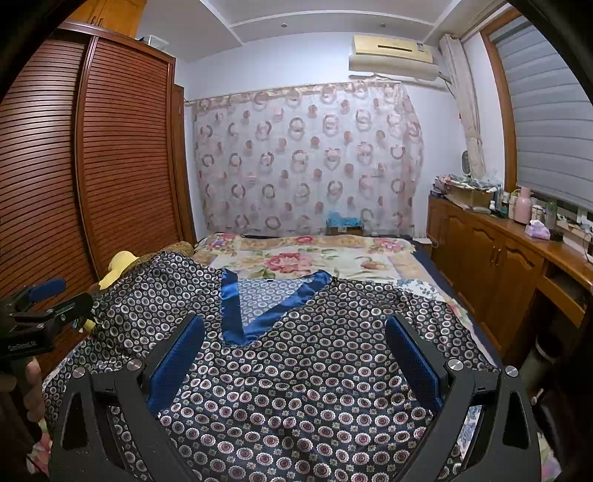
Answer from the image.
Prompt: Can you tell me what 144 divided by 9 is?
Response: 144 divided by 9 is 16.

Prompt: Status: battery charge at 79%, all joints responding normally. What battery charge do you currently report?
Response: My battery charge is at 79%.

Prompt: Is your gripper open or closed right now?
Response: It's open.

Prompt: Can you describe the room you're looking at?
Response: I'm looking at a bedroom with a bed covered in floral bedding, and a dark patterned cloth with blue trim is spread out in front of me. A reddish-brown wardrobe with slatted doors stands on the left, and a wooden cabinet with a cluttered top runs along the right under a window. A patterned curtain hangs on the back wall, with an air conditioner mounted to its upper right.

Prompt: distance from camera to the bed at (315,260), in m?
Response: 1.27 meters

Prompt: distance camera the spot at (312,204)
[m]
Response: 2.18 meters

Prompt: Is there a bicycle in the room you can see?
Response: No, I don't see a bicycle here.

Prompt: Give me the depth of the cardboard box at (469,197). [m]
Response: 1.30 meters

